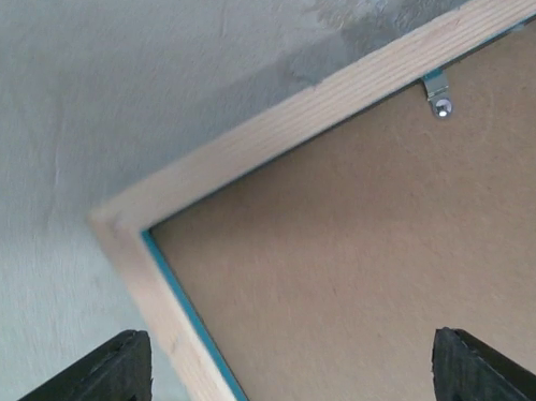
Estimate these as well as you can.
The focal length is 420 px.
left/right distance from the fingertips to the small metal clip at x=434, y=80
right by 2.0 in
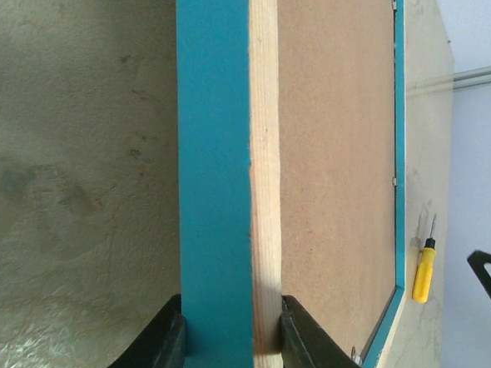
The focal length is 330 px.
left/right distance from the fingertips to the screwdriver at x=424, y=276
right by 10.5 in
